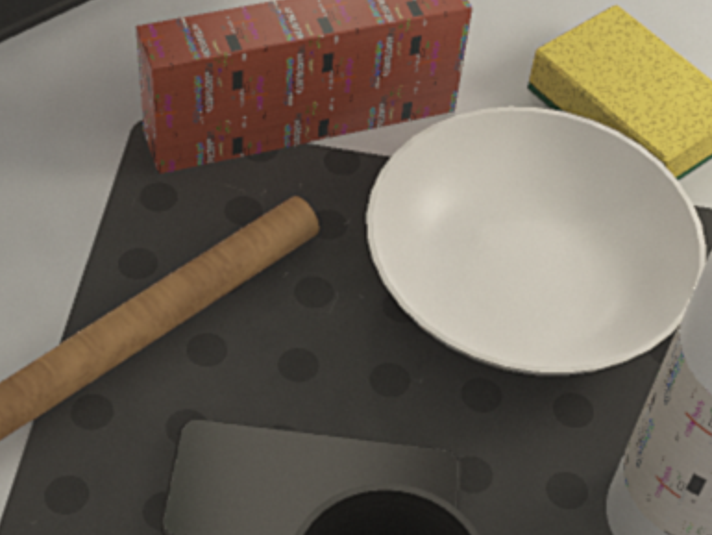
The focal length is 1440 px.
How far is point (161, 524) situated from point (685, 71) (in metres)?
0.422

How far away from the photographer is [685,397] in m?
0.607

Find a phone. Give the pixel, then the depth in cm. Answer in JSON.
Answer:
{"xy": [280, 482], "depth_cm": 71.2}

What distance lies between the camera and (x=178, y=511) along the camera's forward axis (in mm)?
698

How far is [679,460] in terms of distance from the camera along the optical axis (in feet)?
2.070

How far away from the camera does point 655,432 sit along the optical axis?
642mm

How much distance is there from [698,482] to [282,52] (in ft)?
1.087

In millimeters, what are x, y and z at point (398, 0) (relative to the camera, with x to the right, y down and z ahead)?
(24, -149, 820)

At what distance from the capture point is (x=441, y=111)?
0.883m

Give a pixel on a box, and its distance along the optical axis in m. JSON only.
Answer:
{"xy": [302, 69], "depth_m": 0.814}

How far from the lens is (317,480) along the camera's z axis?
0.714 metres

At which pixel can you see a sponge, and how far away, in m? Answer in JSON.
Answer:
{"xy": [637, 89], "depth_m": 0.863}

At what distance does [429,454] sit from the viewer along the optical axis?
2.386 feet

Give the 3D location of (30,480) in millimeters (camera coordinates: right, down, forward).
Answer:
(-162, 106, 712)

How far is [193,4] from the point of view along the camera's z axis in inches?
36.67
